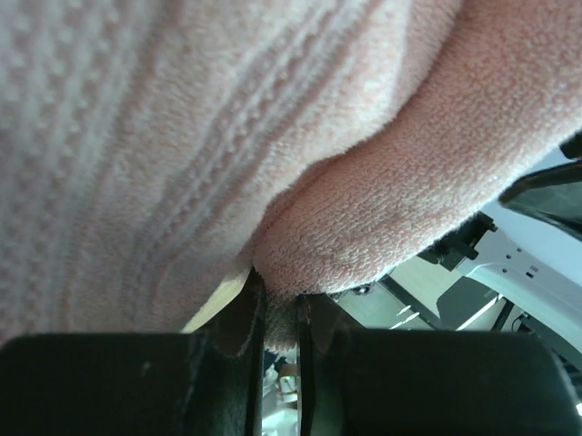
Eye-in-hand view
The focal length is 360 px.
- point [236, 246] depth beyond point [125, 66] (inches): 1.8
- point [357, 190] depth beyond point [129, 48] (inches): 1.6
- point [556, 44] depth beyond point [253, 411] (inches): 0.9
- distance camera to point [434, 58] (inches): 4.0
- est. distance point [253, 411] to point [357, 190] (inches): 2.6
